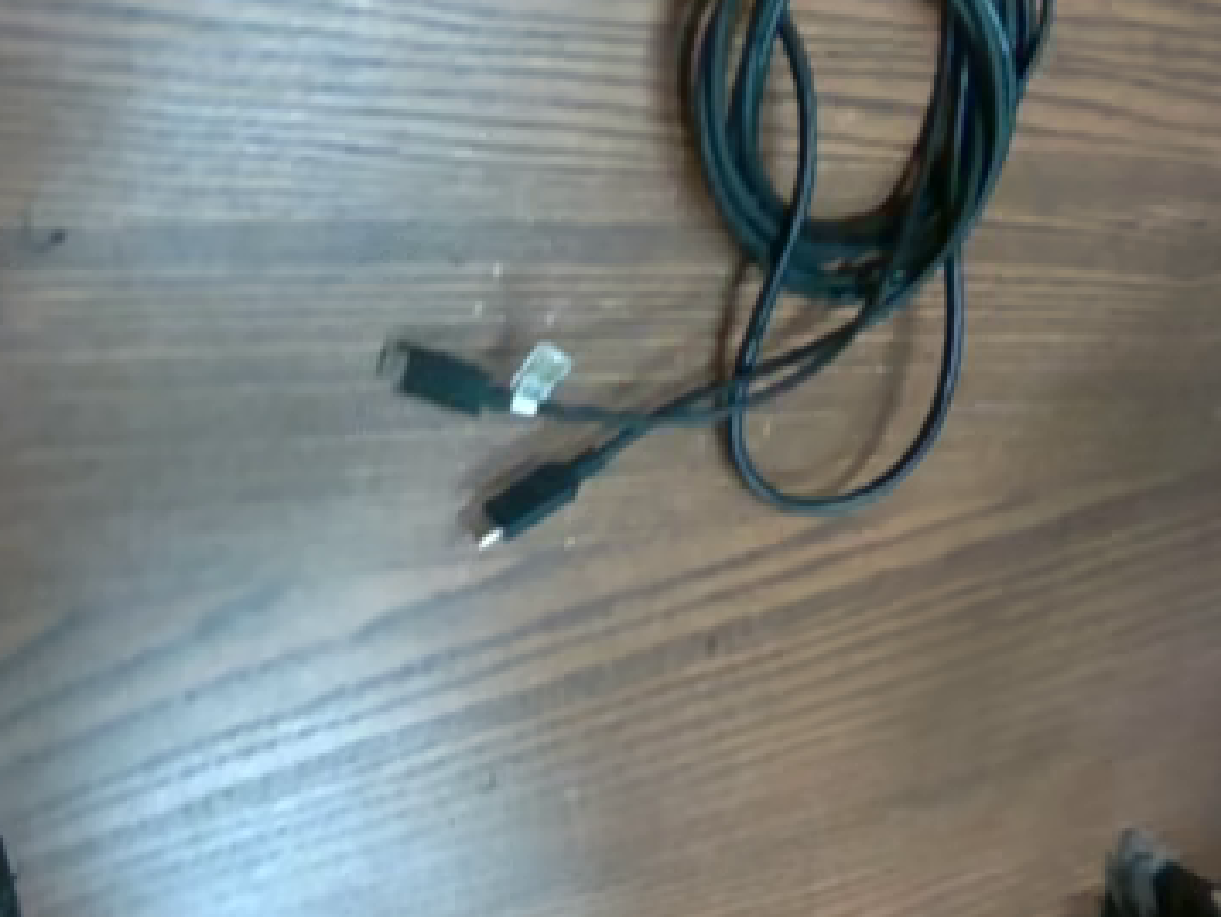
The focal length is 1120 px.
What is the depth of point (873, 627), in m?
0.373
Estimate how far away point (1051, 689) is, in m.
0.418
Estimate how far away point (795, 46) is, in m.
0.284
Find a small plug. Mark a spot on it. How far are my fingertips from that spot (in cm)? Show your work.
Where the fingertips would meet: pixel (555, 899), depth ≈ 9.5 cm
Small plug: pixel (432, 371), depth ≈ 28.1 cm
Ahead = object depth − fingertip depth = 28.1 − 9.5 = 18.6 cm
Right of the fingertips ≈ -3.3 cm
Down from the fingertips ≈ -6.8 cm
Distance = √(ahead² + right² + down²) = √(18.6² + (-3.3)² + (-6.8)²) = 20.1 cm
